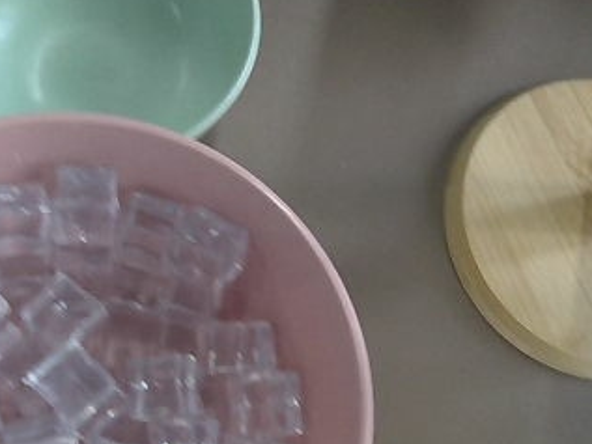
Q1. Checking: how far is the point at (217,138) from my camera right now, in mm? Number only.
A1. 430

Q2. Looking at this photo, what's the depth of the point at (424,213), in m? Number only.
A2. 0.440

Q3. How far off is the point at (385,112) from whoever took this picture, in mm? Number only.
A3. 456

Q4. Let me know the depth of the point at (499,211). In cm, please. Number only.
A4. 43.5

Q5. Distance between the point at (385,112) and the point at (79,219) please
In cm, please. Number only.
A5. 19.0

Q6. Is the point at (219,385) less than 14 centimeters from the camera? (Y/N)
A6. N

